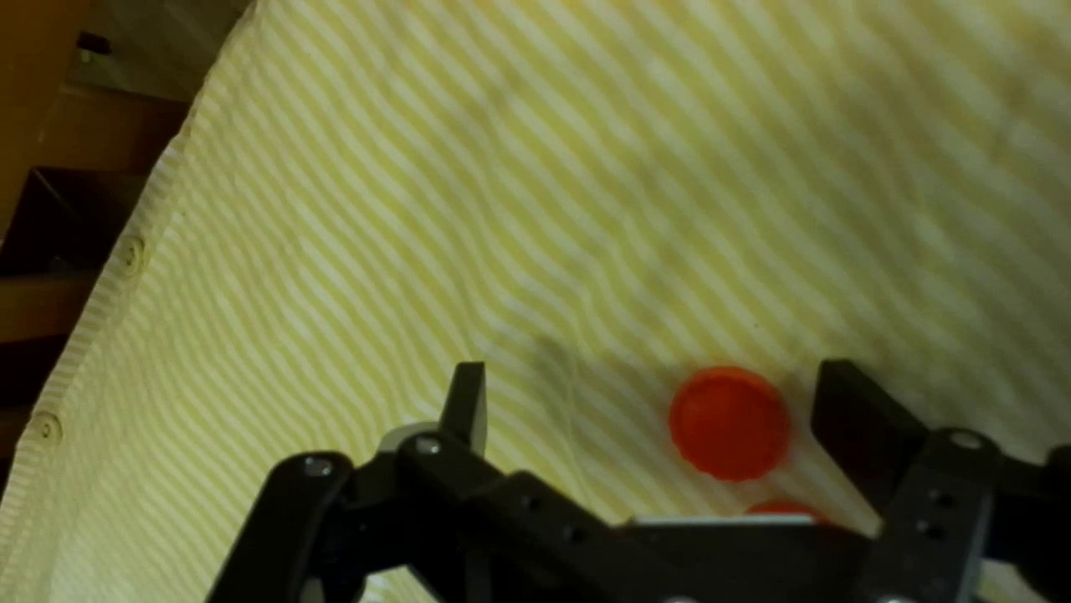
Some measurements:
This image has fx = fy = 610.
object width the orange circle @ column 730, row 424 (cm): 3.0
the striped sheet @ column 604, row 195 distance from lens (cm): 16.7
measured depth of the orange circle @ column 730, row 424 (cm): 15.8
